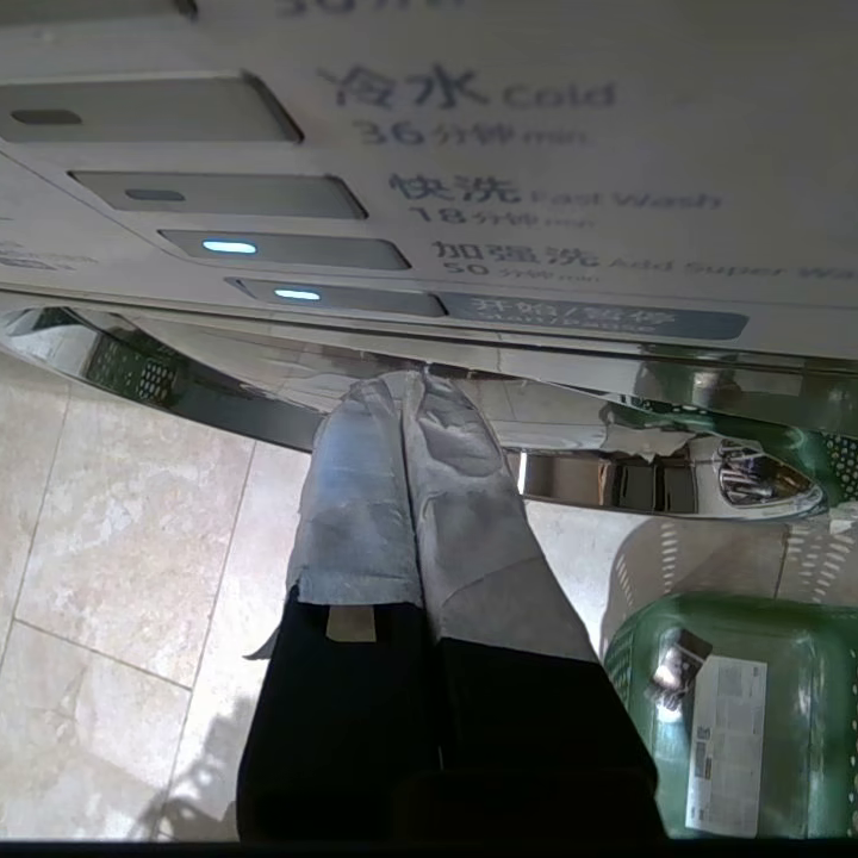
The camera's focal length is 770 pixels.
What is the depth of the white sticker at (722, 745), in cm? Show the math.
Real span ≈ 7.4 cm
Edges: (690, 744), (761, 748)
Apparent span = √((761 − 690)² + (748 − 744)²) = 71 px
Depth = focal length × real span ÷ apparent span = 770 × 7.4 ÷ 71 = 80.3 cm
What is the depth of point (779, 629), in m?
0.835
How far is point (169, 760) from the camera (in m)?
1.088
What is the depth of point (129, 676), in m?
1.128
